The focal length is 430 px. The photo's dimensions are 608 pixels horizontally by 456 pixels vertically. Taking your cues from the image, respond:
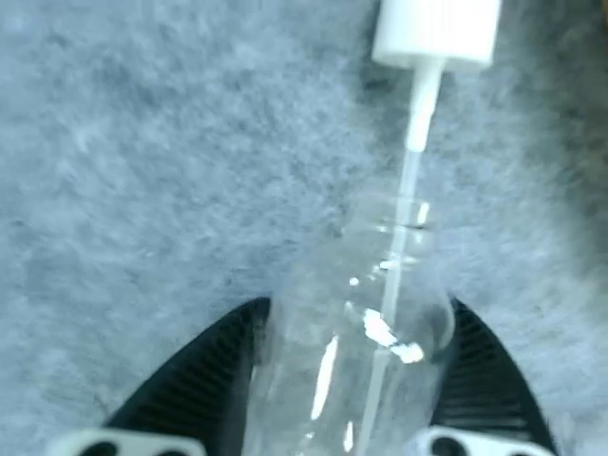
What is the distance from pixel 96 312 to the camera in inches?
4.60

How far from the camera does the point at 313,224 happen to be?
0.110 metres

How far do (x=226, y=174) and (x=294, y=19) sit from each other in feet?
0.126

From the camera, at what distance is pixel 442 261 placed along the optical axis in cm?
11.3

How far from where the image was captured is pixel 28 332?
0.119 metres

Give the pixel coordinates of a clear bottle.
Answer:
[370, 343]

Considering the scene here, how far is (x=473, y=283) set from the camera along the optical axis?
4.56 inches

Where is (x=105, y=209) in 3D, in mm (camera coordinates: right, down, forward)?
(-52, -5, 108)

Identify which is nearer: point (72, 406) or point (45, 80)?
point (45, 80)

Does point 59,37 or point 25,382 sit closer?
point 59,37

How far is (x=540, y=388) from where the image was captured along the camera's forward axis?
0.419 ft

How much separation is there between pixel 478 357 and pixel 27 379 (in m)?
0.124

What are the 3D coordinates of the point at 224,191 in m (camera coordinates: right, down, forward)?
(-0.022, -0.009, 0.107)

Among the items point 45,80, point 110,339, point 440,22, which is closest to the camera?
point 440,22

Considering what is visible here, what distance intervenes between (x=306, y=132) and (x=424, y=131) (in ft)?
0.092

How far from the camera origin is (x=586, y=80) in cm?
9.9

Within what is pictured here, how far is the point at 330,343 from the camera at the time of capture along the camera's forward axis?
110 mm
